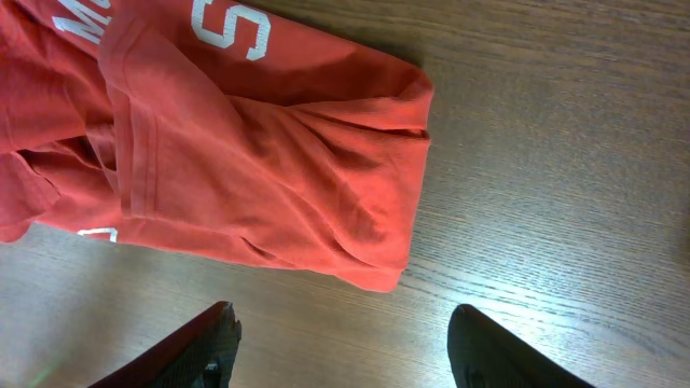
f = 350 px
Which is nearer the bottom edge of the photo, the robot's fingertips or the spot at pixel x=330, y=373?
the spot at pixel x=330, y=373
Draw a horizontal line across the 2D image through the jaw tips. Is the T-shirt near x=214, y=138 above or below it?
above
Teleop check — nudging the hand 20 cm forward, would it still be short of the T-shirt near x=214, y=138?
no
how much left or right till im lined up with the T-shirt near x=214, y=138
74 mm to the left
